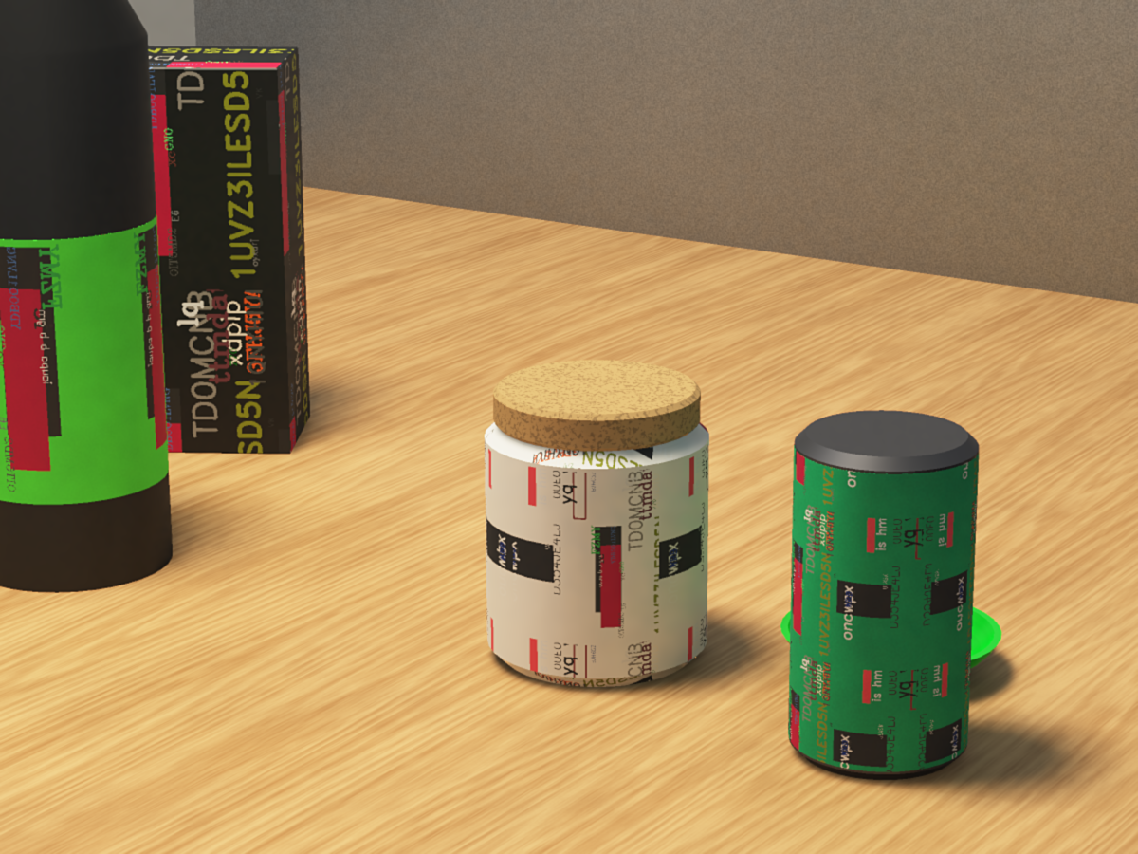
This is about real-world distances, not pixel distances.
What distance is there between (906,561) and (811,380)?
1.768ft

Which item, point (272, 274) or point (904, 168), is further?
point (904, 168)

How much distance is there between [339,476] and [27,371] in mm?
222

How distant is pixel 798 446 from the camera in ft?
3.245

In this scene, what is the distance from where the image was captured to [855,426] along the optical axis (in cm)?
100.1

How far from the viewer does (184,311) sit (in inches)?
53.68

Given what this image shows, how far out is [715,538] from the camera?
4.123 ft

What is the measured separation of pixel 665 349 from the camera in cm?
157.0

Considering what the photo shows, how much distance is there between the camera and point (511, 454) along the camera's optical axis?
1.070 meters

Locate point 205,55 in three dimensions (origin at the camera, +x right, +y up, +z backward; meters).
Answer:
(-0.179, 0.183, -1.364)

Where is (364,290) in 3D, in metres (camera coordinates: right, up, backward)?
(-0.126, 0.084, -1.705)

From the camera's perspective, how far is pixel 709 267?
176.1 cm

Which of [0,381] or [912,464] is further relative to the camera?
[0,381]

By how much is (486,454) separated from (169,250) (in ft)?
1.063

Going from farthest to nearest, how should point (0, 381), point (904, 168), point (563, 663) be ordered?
point (904, 168), point (0, 381), point (563, 663)

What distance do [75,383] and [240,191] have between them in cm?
20.7

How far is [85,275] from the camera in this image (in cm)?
115.7

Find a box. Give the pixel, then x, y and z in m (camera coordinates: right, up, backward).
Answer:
(230, 247), at (-0.165, 0.088, -1.353)
